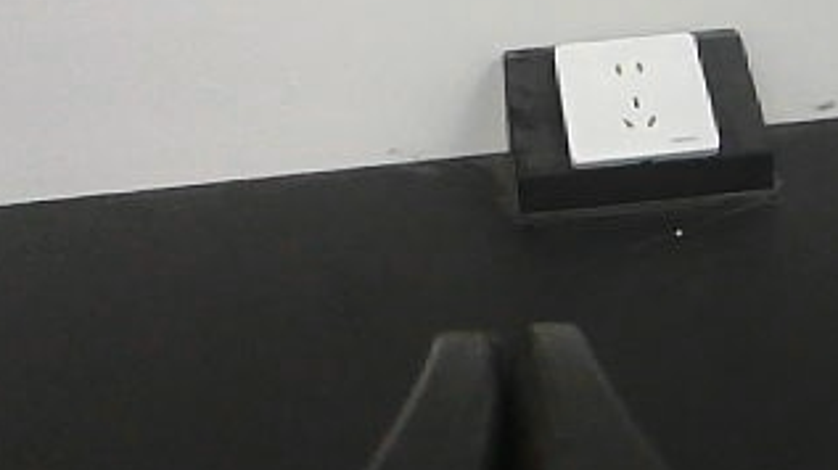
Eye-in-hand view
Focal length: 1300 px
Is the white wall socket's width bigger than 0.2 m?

no

